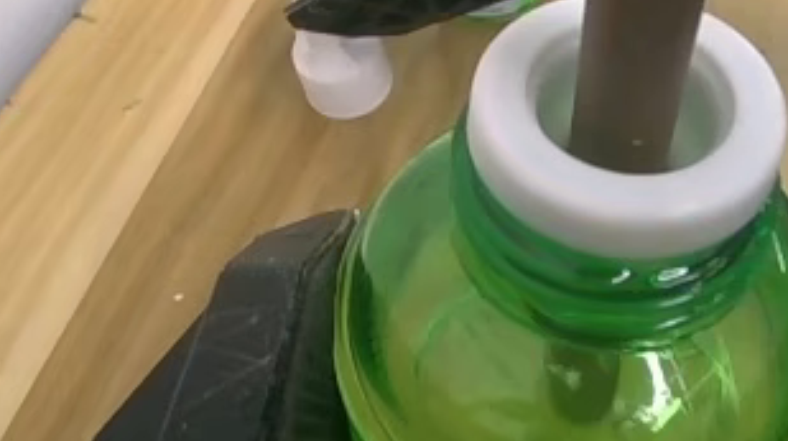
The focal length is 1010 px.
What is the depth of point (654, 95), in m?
0.067
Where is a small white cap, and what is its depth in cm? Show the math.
Location: (345, 75)
Endpoints: (297, 72), (391, 82)
Span in pixels = √((391 - 297)² + (82 - 72)²) = 95 px
True span ≈ 2.7 cm
Distance = focal length × true span / span in pixels = 1010 × 2.7 / 95 = 28.7 cm
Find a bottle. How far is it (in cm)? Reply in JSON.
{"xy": [587, 353], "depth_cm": 7.1}
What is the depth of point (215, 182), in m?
0.273
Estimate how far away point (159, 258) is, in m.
0.254
